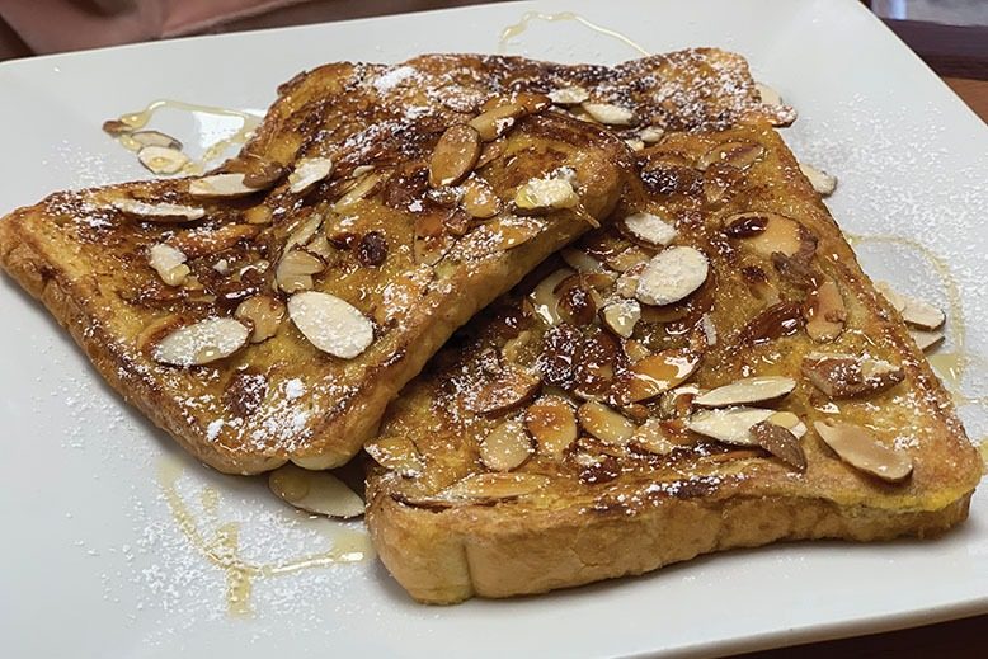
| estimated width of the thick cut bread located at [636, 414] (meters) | 0.105 |
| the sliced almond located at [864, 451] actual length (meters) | 0.019 |
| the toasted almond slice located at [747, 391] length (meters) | 0.019 |
